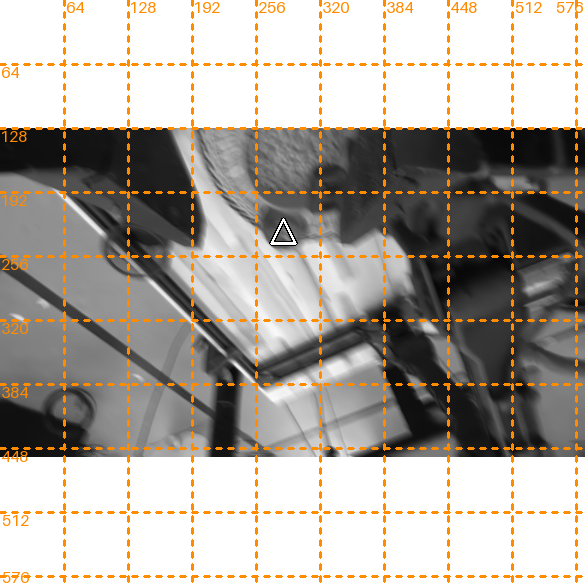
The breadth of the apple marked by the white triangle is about 3 inches.
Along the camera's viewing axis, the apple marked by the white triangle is 18 inches out.
